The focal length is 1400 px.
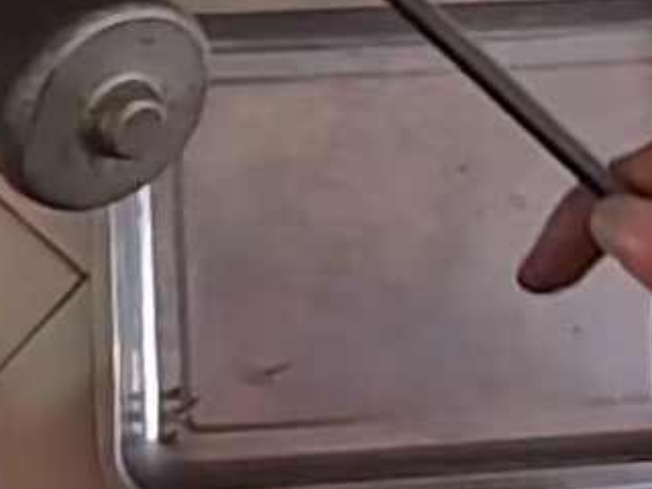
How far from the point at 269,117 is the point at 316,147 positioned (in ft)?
0.108

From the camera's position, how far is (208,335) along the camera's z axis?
0.825 meters

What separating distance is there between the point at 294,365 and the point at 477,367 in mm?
106

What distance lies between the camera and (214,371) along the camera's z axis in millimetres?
823

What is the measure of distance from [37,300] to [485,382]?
26.1cm

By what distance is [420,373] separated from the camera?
818 mm

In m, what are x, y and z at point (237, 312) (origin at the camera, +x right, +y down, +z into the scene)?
(-0.051, 0.039, 0.828)

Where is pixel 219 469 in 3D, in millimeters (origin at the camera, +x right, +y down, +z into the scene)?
(-60, 127, 814)

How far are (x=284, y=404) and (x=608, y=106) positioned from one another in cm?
25.8

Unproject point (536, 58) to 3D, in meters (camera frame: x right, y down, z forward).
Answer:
(0.126, -0.111, 0.825)

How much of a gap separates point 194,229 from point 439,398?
17.2cm

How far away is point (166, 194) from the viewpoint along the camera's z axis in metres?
0.822

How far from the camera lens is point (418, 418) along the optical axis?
81.4 cm

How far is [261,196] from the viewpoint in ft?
2.724

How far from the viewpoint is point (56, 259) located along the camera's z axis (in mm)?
824

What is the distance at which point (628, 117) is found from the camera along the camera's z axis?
828mm

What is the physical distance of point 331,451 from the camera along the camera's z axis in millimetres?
817
